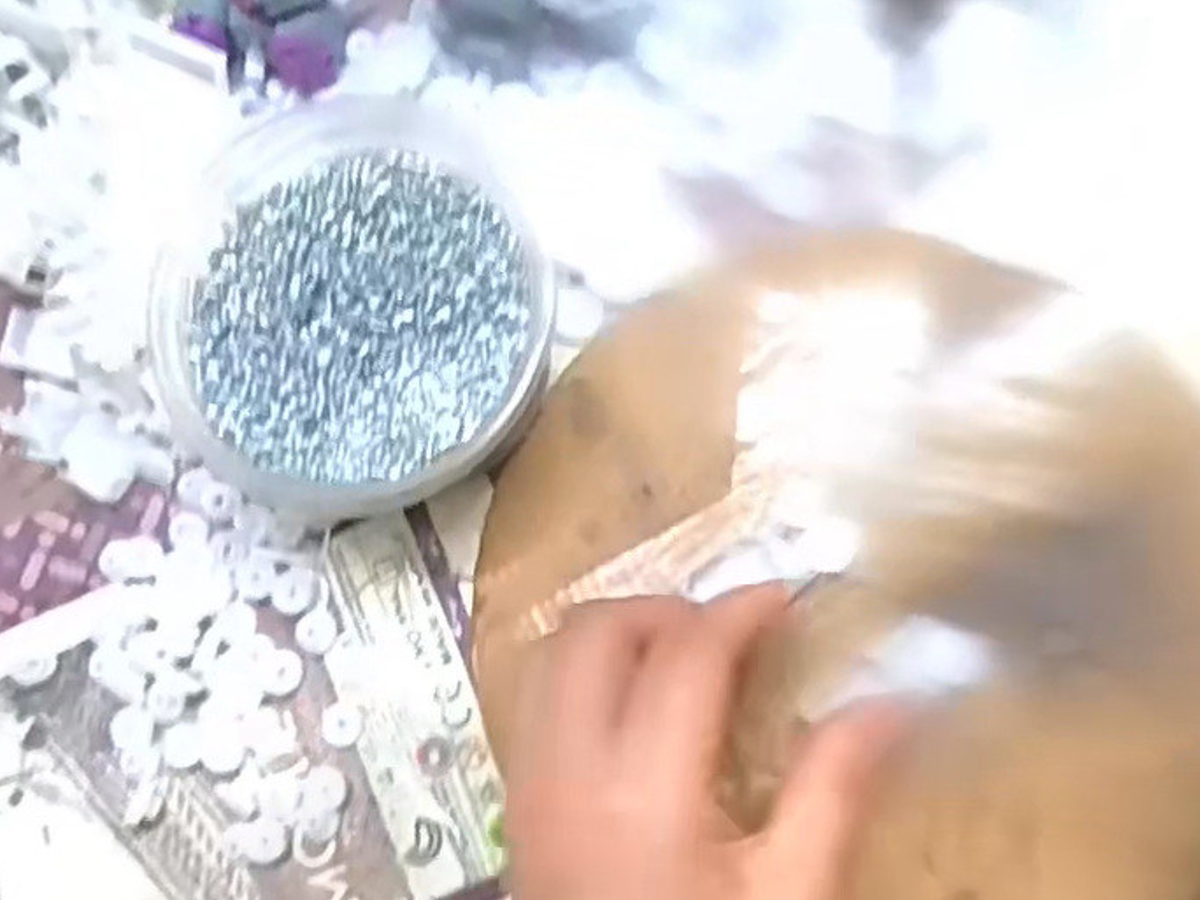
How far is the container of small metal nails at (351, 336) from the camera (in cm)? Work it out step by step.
Opposite edges: (345, 94), (345, 521)
Physical size ≈ 12.3 cm
Size in pixels = 521 - 94 = 427 px
Focal length ≈ 1030 px
Distance = focal length * physical size / size in pixels = 1030 * 12.3 / 427 = 29.7 cm
